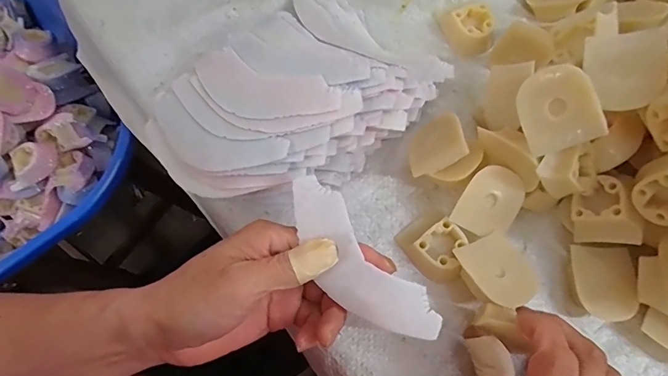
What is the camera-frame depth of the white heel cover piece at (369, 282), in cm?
22.7
